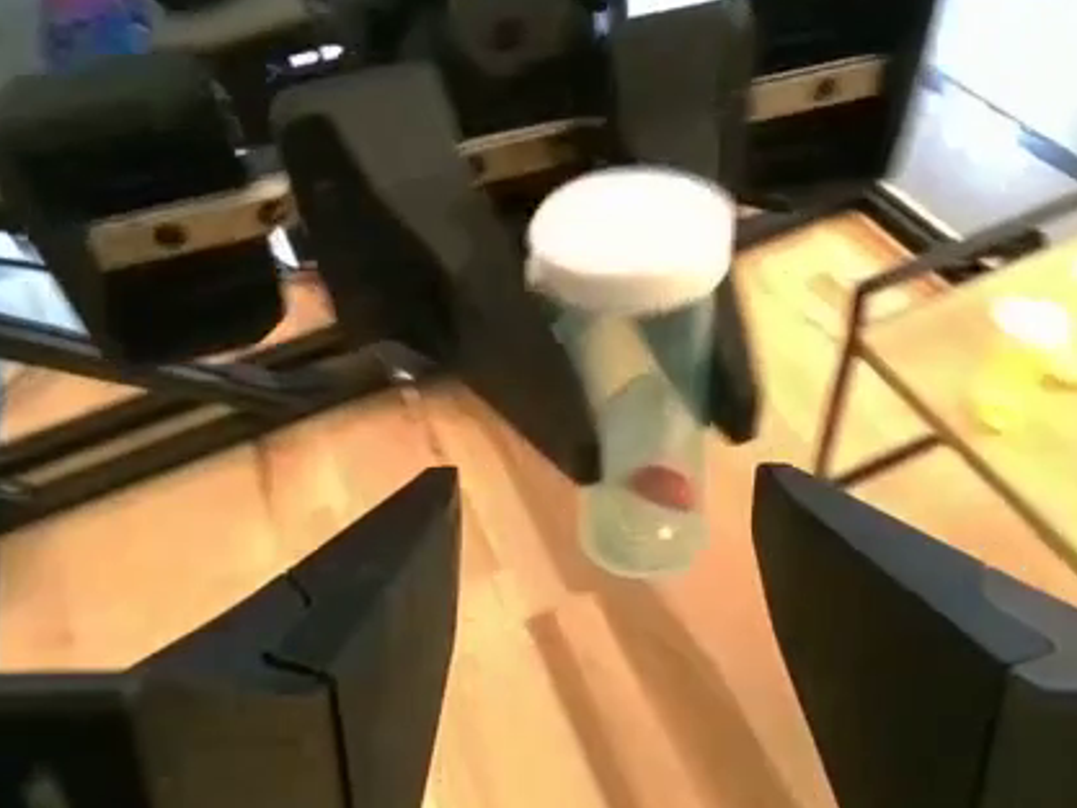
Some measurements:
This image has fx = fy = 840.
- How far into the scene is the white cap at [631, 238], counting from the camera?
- Approx. 10.8cm.
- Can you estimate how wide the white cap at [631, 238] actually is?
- Approx. 2.7cm.
